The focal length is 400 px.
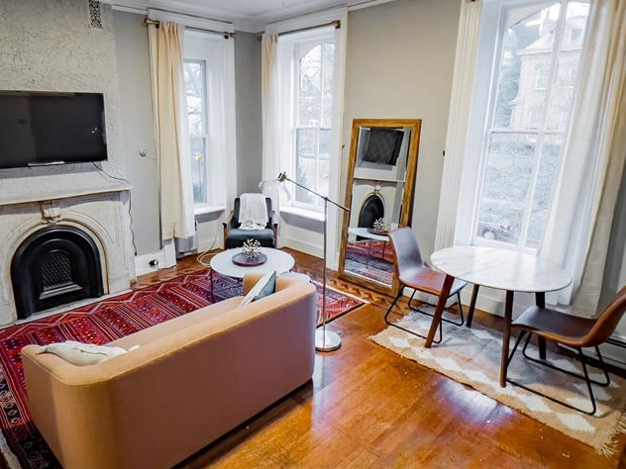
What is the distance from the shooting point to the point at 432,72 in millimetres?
3480

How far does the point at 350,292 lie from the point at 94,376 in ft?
9.11

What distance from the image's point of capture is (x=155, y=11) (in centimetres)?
366

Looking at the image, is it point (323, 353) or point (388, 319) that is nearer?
point (323, 353)

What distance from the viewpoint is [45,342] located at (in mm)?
2787

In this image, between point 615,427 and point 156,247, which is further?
point 156,247

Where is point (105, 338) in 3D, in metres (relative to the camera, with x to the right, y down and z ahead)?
(-1.59, 0.79, 2.90)

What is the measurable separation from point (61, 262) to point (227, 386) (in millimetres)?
2350

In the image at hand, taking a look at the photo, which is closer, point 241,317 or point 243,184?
point 241,317

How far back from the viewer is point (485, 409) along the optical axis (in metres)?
2.53

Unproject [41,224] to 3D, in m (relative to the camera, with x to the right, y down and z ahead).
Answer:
(-2.28, -0.09, 3.08)

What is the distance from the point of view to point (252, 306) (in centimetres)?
203

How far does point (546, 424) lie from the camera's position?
245cm

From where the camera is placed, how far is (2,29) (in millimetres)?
2740

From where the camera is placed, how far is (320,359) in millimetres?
2873

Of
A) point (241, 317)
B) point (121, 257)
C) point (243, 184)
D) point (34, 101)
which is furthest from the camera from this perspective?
point (243, 184)

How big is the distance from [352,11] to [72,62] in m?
2.56

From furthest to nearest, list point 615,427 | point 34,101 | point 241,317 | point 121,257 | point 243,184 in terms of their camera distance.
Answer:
point 243,184 → point 121,257 → point 34,101 → point 615,427 → point 241,317

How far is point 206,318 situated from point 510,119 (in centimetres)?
276

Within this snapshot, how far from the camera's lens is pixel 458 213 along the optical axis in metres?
3.54

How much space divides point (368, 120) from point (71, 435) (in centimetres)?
338

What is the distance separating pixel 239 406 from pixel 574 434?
1786 millimetres

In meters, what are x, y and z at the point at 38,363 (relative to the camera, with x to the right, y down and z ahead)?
(-1.19, 0.56, 1.61)
